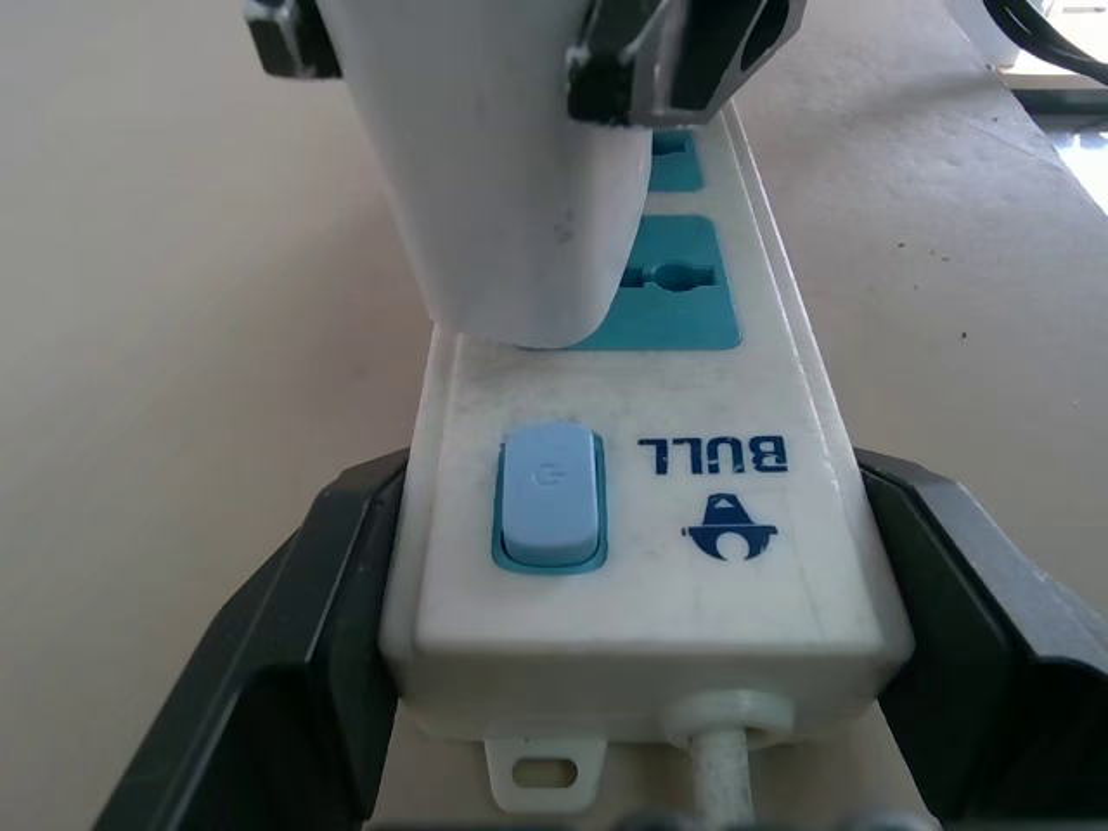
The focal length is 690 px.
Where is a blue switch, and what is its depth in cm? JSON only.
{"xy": [551, 499], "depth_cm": 7.8}
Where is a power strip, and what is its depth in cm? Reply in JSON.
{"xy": [727, 573], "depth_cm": 7.5}
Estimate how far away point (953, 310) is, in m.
0.144
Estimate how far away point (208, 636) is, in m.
0.063
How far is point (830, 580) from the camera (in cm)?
7.4
